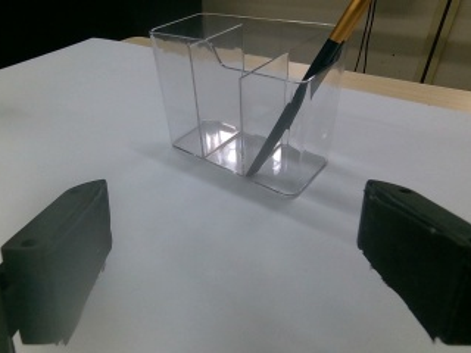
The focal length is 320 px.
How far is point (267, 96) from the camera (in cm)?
19.0
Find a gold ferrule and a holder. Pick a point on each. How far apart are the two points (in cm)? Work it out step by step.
Gold ferrule: at (343, 36), depth ≈ 17.8 cm
Holder: at (240, 91), depth ≈ 19.5 cm
Gap across the image ≈ 6.3 cm
Depth gap = 19.5 - 17.8 = 1.7 cm
Straight-line distance = sqrt(gap across the image^2 + depth gap^2) = sqrt(6.3^2 + 1.7^2) = 6.5 cm
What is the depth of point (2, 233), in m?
0.223
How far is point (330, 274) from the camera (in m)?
0.175
